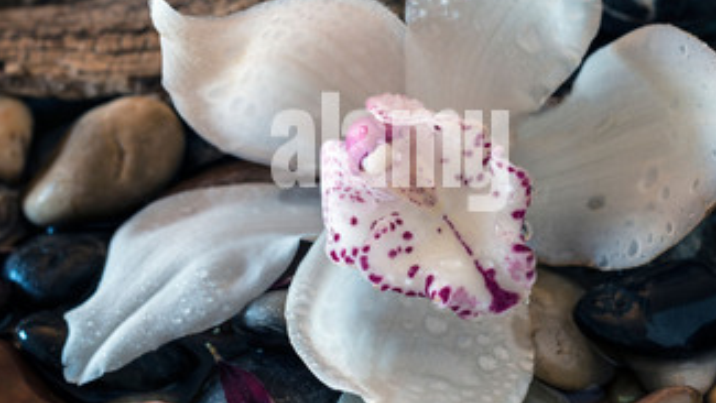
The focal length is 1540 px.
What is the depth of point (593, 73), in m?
0.232
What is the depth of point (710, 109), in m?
0.217
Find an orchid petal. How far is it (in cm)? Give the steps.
Pixel: (186, 269)
Opposite edges: (64, 351), (316, 190)
Size in the image = √((316 − 64)² + (351 − 190)²) = 299 px
Actual size ≈ 4.5 cm
Depth = focal length × actual size ÷ size in the image = 1540 × 4.5 ÷ 299 = 23.2 cm
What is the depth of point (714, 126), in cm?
21.6
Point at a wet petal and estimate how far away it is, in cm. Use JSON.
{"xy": [637, 150], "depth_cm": 22.6}
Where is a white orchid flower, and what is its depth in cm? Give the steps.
Pixel: (435, 243)
Opposite edges: (71, 329), (712, 51)
Size in the image = √((712 − 71)² + (329 − 51)²) = 699 px
Actual size ≈ 10.3 cm
Depth = focal length × actual size ÷ size in the image = 1540 × 10.3 ÷ 699 = 22.7 cm
